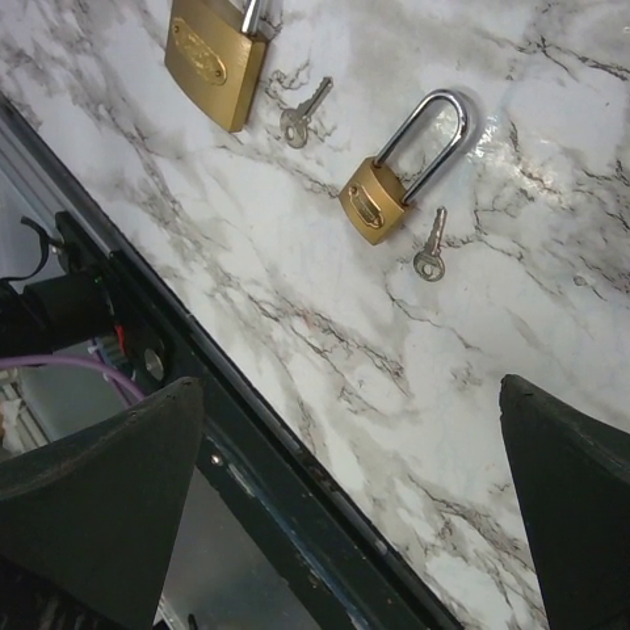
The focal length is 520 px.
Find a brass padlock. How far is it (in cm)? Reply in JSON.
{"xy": [374, 197], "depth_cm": 22.2}
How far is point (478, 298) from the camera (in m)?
0.22
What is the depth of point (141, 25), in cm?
31.6
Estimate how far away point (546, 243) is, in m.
0.19
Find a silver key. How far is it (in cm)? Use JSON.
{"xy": [295, 117], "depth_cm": 25.4}
